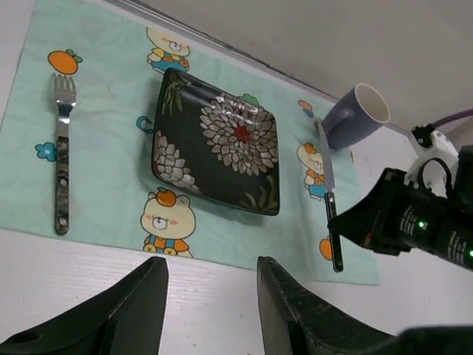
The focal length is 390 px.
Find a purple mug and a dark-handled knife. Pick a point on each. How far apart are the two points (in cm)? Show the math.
Purple mug: at (362, 111), depth ≈ 61.4 cm
Dark-handled knife: at (326, 158), depth ≈ 67.2 cm
Difference in the image plane ≈ 7.8 cm
Depth difference = 67.2 - 61.4 = 5.8 cm
Distance = √(difference in the image plane² + depth difference²) = √(7.8² + 5.8²) = 9.7 cm
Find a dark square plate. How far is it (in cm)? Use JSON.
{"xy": [214, 151], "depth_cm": 54.5}
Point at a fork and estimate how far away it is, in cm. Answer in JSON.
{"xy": [64, 91], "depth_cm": 45.1}
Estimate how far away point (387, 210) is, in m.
0.438
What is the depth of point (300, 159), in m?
0.643
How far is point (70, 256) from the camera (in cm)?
39.6
